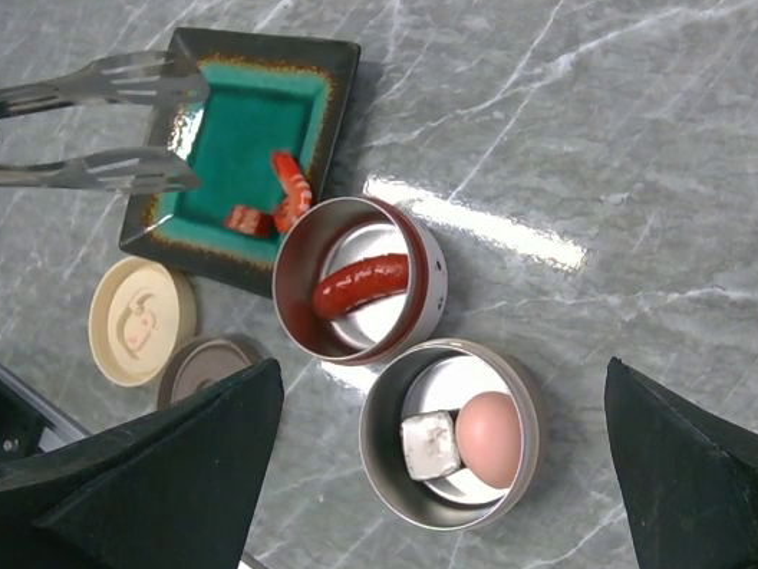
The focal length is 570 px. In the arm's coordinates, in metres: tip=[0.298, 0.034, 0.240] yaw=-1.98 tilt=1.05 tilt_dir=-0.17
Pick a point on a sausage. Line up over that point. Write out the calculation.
Sausage: pixel (371, 279)
Where the gripper would land: (596, 374)
Error right in the picture ≈ -0.143 m
Error up in the picture ≈ 0.064 m
Picture right, in the arm's axes = (cos(yaw), sin(yaw)) = (cos(-1.98), sin(-1.98)) = (-0.398, -0.917)
Picture up, in the arm's axes = (-sin(yaw), cos(yaw)) = (0.917, -0.398)
Move = error right × picture right + error up × picture up = -0.143 × (-0.398, -0.917) + 0.064 × (0.917, -0.398) = (0.116, 0.106) m
New position = tip + move = (0.298, 0.034) + (0.116, 0.106) = (0.414, 0.140) m
Distance to move = √(0.116² + 0.106²) = 0.157 m
Lined up already (within 0.02 m)? 0.157 ≥ 0.02, so no
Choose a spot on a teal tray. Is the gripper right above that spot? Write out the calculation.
Teal tray: pixel (279, 88)
Where the gripper would land: (596, 374)
Error right in the picture ≈ -0.249 m
Error up in the picture ≈ 0.234 m
Picture right, in the arm's axes = (cos(yaw), sin(yaw)) = (cos(-1.98), sin(-1.98)) = (-0.398, -0.917)
Picture up, in the arm's axes = (-sin(yaw), cos(yaw)) = (0.917, -0.398)
Move = error right × picture right + error up × picture up = -0.249 × (-0.398, -0.917) + 0.234 × (0.917, -0.398) = (0.314, 0.135) m
New position = tip + move = (0.298, 0.034) + (0.314, 0.135) = (0.612, 0.169) m
Distance to move = √(0.314² + 0.135²) = 0.342 m
Lined up (within 0.02 m)? 0.342 ≥ 0.02, so no
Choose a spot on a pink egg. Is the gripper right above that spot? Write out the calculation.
Pink egg: pixel (488, 437)
Where the gripper would land: (596, 374)
Error right in the picture ≈ -0.056 m
Error up in the picture ≈ -0.037 m
Picture right, in the arm's axes = (cos(yaw), sin(yaw)) = (cos(-1.98), sin(-1.98)) = (-0.398, -0.917)
Picture up, in the arm's axes = (-sin(yaw), cos(yaw)) = (0.917, -0.398)
Move = error right × picture right + error up × picture up = -0.056 × (-0.398, -0.917) + (-0.037) × (0.917, -0.398) = (-0.012, 0.066) m
New position = tip + move = (0.298, 0.034) + (-0.012, 0.066) = (0.286, 0.100) m
Distance to move = √((-0.012)² + 0.066²) = 0.067 m
Lined up (within 0.02 m)? 0.067 ≥ 0.02, so no
